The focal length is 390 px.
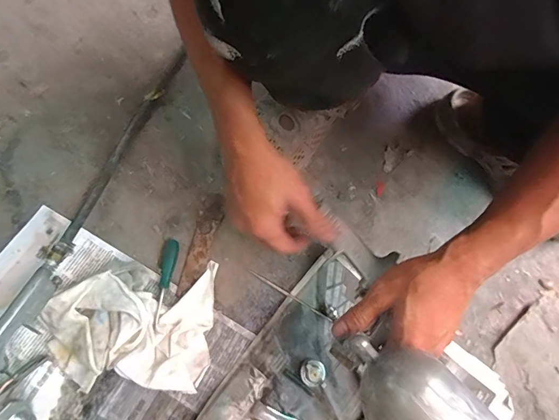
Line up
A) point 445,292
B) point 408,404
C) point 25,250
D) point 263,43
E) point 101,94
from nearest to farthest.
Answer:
point 263,43 → point 408,404 → point 445,292 → point 25,250 → point 101,94

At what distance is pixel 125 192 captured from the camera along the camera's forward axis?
533 mm

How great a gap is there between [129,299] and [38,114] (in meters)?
0.324

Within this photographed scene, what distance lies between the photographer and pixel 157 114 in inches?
22.61

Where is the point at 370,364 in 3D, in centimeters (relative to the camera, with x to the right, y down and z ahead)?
(7.1, 11.9, 30.1)

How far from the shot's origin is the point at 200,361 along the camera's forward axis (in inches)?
18.56

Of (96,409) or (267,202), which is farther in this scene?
(96,409)

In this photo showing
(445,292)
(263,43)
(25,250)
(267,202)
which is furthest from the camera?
(25,250)

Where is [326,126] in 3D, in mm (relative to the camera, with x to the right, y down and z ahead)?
(63, -114, 530)

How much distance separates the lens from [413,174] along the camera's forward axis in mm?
578

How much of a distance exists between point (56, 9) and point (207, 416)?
652mm

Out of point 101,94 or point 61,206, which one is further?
point 101,94

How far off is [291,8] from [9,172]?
514 millimetres

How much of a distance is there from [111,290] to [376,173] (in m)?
0.390

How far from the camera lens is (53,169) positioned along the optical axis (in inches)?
21.18

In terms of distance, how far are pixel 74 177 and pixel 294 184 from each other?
13.36 inches

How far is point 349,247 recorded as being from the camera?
15.64 inches

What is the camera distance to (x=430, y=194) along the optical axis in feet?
1.880

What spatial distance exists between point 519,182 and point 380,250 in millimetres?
258

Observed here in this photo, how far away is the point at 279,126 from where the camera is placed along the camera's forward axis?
1.699 feet

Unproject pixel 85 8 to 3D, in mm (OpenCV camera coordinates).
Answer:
(-316, -328, 626)

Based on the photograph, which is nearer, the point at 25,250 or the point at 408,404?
the point at 408,404

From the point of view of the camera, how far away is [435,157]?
588mm
